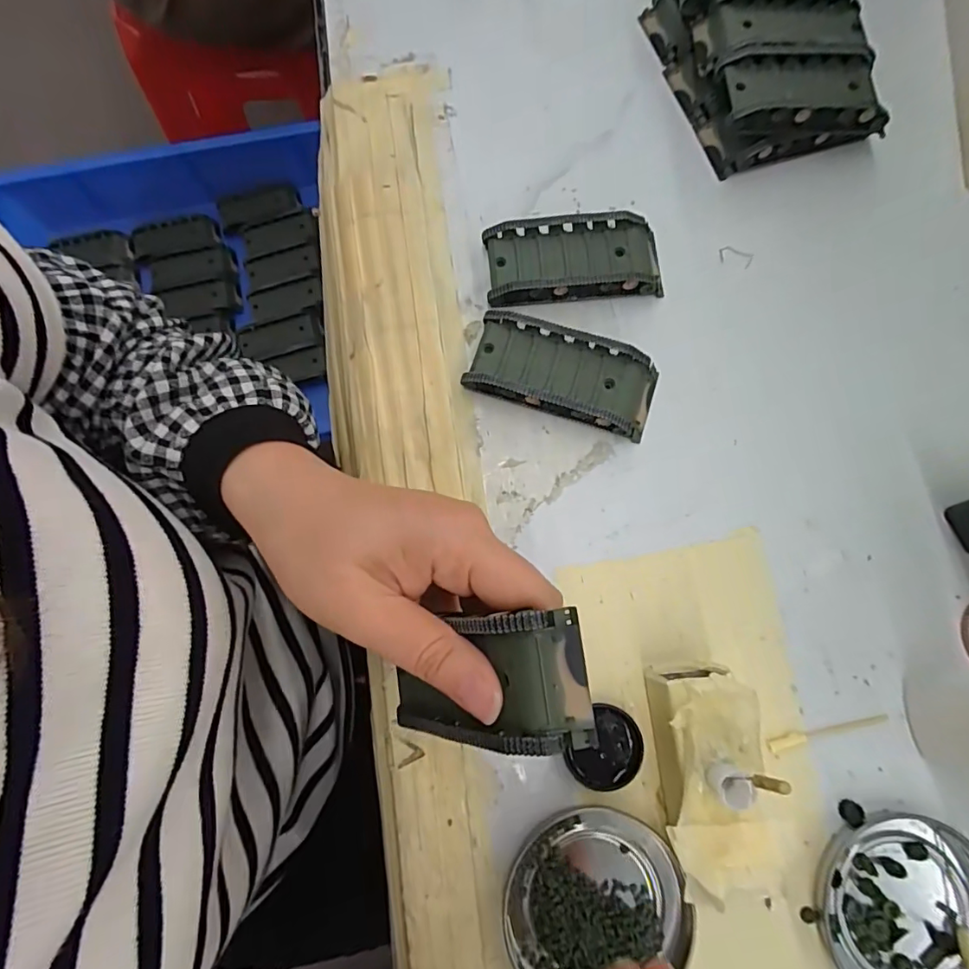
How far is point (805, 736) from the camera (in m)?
0.243
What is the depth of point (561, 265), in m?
0.282
